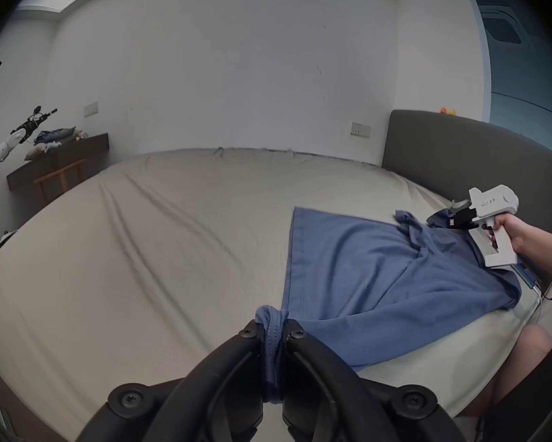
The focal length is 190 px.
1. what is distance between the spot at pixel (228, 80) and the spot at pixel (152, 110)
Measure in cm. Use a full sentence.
The segment joining the spot at pixel (228, 80) and the spot at pixel (152, 110) has a length of 58.0 cm.
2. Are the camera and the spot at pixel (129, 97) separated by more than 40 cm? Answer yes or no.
Yes.
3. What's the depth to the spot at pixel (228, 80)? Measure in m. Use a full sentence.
Relative to the camera, the spot at pixel (228, 80) sits at a depth of 1.064 m.
